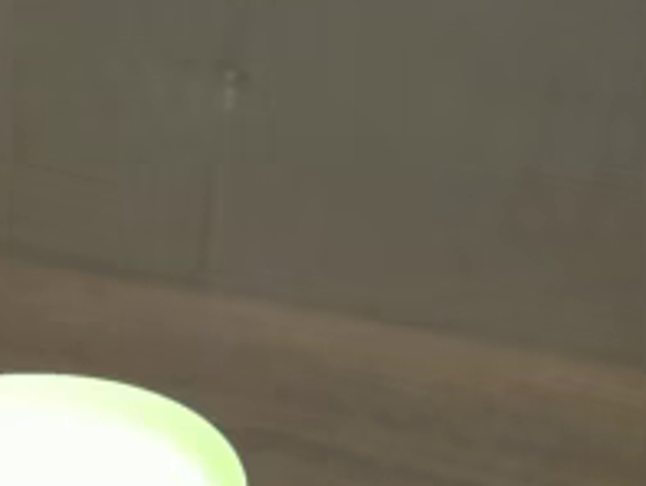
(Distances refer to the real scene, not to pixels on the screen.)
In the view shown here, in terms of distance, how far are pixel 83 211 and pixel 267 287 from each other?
0.123 m

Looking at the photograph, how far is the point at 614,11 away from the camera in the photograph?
56.3cm

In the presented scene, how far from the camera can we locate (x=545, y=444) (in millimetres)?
521

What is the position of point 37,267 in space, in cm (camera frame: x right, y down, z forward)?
(-17.7, 1.5, 64.6)

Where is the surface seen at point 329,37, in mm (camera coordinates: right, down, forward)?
(2, -110, 591)

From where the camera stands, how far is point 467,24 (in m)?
0.577

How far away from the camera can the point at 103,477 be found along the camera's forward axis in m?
0.413

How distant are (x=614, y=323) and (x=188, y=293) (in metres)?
0.244

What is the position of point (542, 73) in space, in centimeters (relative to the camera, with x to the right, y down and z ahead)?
(11.2, -8.7, 57.8)

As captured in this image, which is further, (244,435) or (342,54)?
(342,54)

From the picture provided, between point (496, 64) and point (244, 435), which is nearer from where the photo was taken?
point (244, 435)

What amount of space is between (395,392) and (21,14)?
1.004ft

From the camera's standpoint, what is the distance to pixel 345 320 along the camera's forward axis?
0.627 metres

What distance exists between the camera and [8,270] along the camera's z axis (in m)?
0.635

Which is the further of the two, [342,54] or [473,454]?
[342,54]

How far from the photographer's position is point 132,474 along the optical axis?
0.413 metres

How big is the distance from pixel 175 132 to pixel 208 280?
92 mm

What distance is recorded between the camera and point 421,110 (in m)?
0.595

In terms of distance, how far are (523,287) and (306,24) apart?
189mm

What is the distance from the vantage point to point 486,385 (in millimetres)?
571

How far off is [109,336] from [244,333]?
76 millimetres
